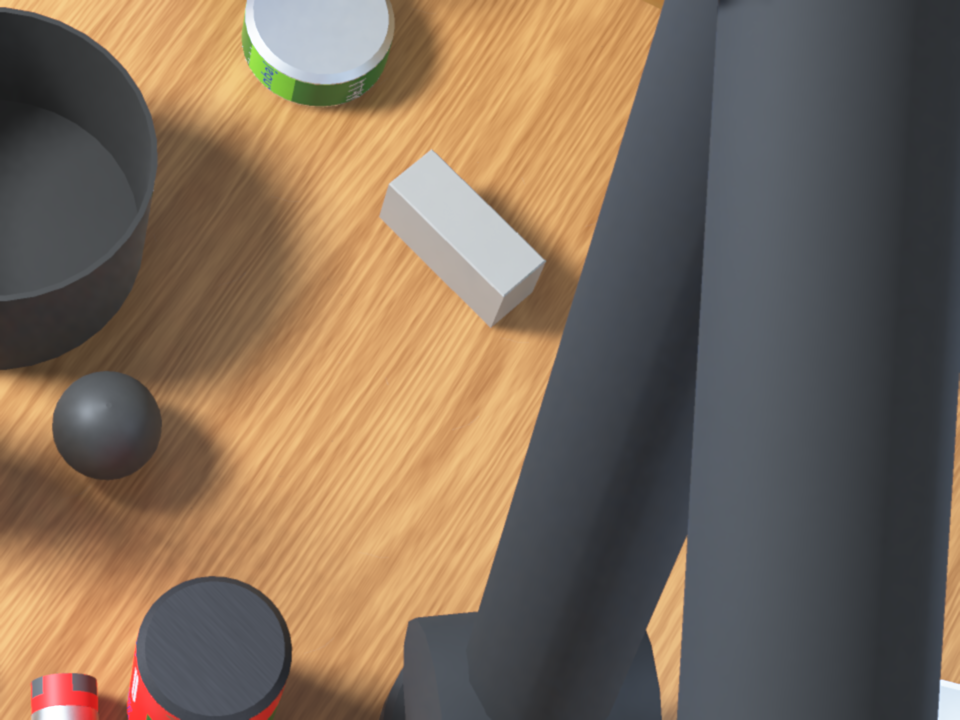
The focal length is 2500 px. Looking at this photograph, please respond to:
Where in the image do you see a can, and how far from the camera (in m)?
(210,654), 1.179 m

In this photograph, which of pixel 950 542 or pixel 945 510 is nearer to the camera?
pixel 945 510

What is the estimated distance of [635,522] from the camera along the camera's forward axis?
984mm

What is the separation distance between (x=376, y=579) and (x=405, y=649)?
0.309 ft

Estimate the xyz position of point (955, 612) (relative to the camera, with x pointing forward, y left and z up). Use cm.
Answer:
(137.3, -26.1, -13.9)

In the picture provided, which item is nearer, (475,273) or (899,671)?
(899,671)

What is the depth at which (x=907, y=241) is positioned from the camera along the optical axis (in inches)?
26.87

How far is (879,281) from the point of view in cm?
68.2

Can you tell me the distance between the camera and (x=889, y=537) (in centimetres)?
68.6

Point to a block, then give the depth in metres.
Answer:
[461,238], 1.364 metres

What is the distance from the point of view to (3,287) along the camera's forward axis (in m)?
1.35

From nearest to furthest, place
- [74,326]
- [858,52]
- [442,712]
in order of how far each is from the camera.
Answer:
[858,52] → [442,712] → [74,326]

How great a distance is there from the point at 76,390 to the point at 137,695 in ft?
0.56

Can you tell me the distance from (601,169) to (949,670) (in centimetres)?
34.5

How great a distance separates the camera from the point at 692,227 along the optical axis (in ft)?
2.70

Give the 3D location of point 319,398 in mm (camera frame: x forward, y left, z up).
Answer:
(1359, 87, -21)

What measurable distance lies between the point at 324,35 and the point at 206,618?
0.38 m

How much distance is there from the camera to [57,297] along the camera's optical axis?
1266mm

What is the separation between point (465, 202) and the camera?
4.504 ft
